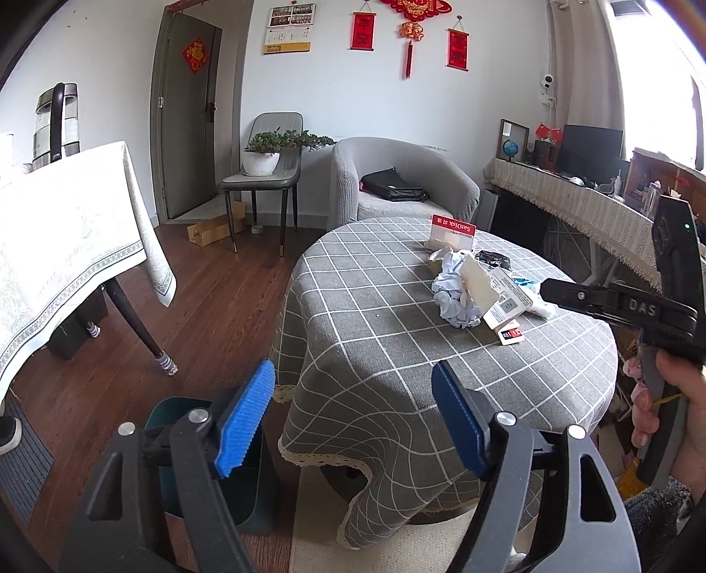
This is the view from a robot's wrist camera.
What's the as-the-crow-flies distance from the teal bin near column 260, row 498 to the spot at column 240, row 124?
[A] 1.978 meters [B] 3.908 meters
[A] 1.978 meters
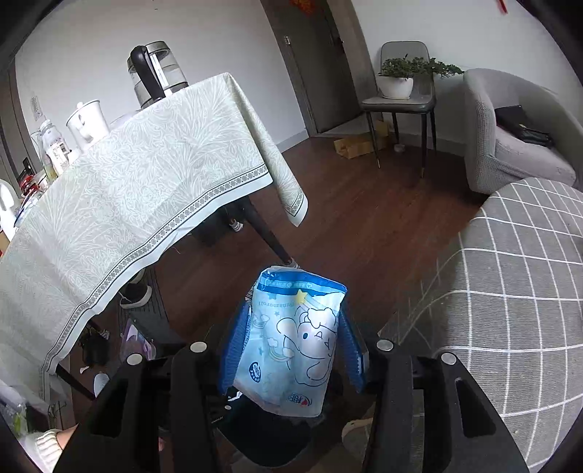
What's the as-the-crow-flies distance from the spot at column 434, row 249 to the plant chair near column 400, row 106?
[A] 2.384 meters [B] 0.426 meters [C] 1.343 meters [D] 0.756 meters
[D] 0.756 meters
